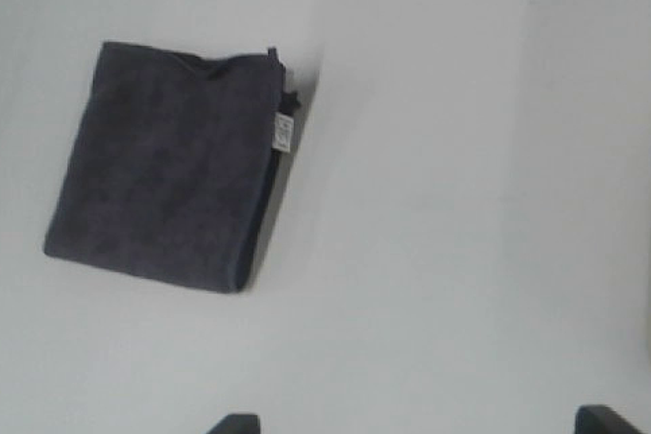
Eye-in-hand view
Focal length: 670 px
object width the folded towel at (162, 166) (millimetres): 154
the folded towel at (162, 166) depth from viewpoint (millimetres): 475
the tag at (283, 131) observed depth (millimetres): 467
